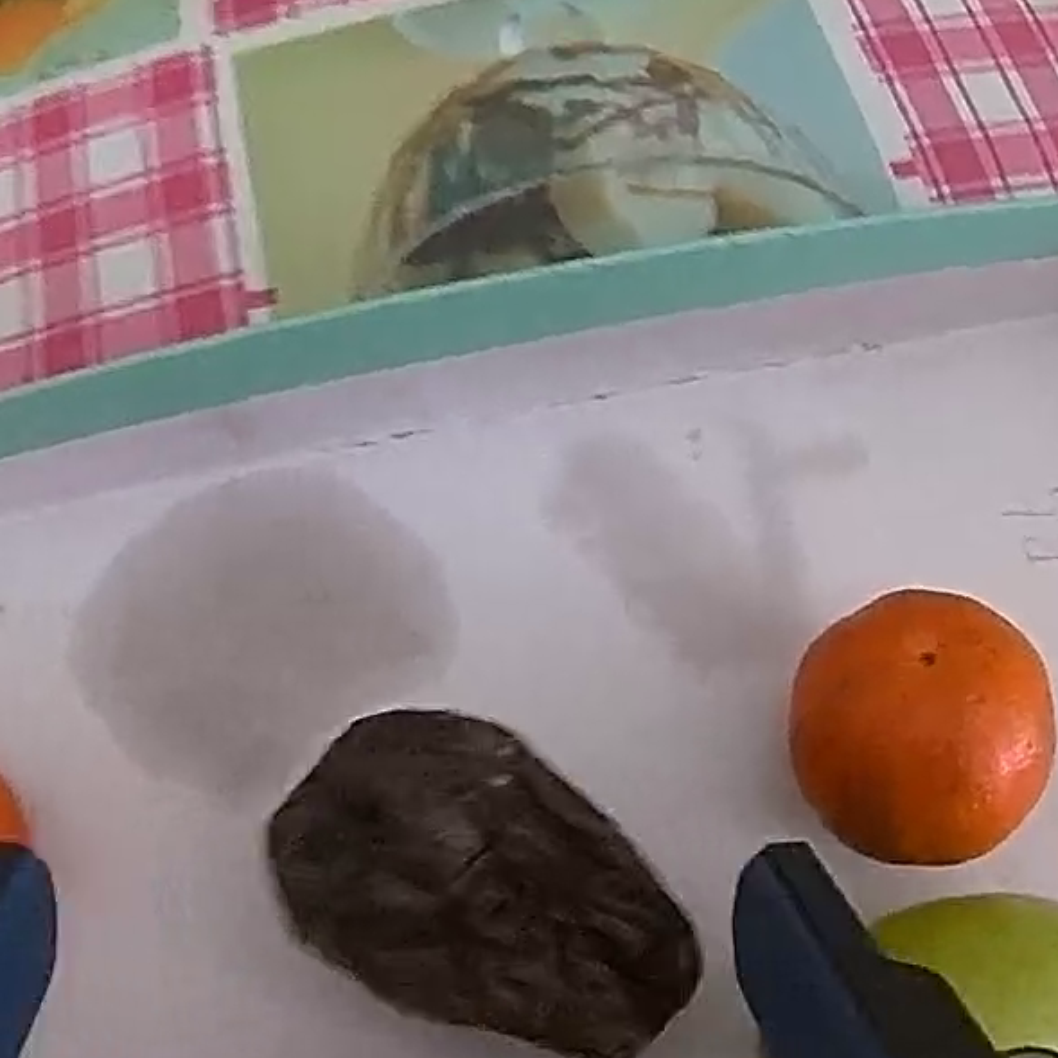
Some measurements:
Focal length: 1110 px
### If the wrinkled dark fruit at (437, 855) were exchanged with the tangerine at (925, 733), would the wrinkled dark fruit at (437, 855) have to travel rightward in the camera's view?
yes

### If a laser pointer's dot moved from the tangerine at (925, 733) to the wrinkled dark fruit at (437, 855) on a screen displaying this picture, would it travel left or right?
left

